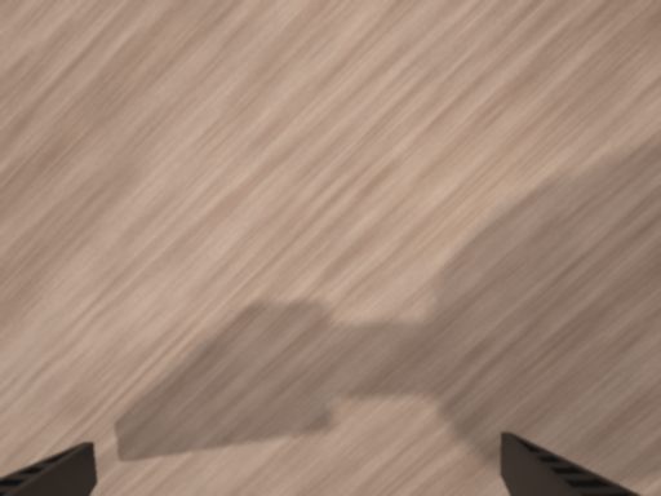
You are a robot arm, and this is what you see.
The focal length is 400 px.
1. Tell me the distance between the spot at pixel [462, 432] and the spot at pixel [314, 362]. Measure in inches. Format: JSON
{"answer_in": 1.7}
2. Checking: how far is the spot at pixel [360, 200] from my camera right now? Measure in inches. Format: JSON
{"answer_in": 3.7}
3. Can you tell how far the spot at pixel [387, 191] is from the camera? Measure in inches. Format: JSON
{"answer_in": 3.7}
